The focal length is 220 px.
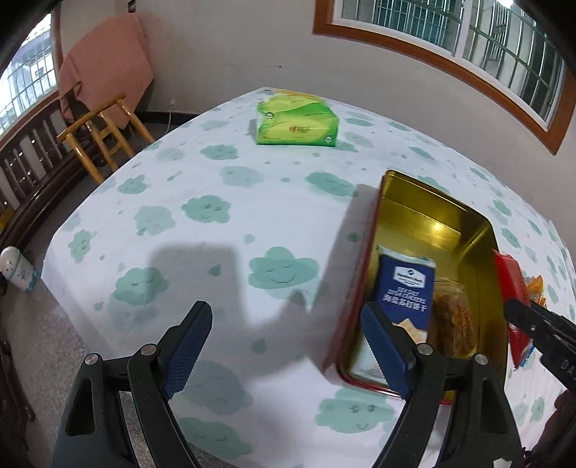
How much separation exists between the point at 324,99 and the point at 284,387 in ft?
2.106

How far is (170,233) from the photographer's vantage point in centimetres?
22.9

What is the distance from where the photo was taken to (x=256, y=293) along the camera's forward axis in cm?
19.6

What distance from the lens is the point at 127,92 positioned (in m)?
1.186

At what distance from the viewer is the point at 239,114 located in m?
0.422

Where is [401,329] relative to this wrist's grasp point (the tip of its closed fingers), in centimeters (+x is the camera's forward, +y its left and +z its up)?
(-4.9, -5.0, -0.2)

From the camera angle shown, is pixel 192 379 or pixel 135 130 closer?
pixel 192 379

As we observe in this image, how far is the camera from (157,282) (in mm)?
193

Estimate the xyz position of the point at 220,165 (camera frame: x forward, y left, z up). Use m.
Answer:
(0.303, 0.098, 0.116)

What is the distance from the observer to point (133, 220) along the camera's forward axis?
9.33 inches

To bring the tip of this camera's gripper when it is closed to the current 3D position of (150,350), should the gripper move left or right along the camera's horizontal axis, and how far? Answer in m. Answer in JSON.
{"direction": "left", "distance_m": 0.052}

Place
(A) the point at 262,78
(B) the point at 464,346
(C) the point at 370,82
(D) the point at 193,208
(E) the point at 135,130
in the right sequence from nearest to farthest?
(B) the point at 464,346 → (D) the point at 193,208 → (C) the point at 370,82 → (A) the point at 262,78 → (E) the point at 135,130

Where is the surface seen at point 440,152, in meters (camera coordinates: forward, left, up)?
(0.407, -0.373, 0.224)

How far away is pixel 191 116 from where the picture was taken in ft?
5.100

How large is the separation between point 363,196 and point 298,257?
0.133 meters

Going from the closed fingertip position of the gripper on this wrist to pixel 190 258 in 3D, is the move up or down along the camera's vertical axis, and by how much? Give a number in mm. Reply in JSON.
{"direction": "up", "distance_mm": 20}

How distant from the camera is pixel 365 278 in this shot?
0.153 m

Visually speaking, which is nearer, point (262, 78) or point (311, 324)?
point (311, 324)

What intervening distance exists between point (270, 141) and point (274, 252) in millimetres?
206

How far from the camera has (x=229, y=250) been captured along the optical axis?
0.722ft

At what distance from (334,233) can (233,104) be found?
1.459ft

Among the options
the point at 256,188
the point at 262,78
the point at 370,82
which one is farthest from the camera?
the point at 262,78

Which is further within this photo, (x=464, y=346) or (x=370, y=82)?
(x=370, y=82)

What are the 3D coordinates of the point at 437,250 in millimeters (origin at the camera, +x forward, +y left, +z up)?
(234, -191, -7)

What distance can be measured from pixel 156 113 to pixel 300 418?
8.265 feet

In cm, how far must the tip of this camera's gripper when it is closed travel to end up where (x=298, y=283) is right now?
7.4

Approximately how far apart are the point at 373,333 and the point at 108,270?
10.49 inches
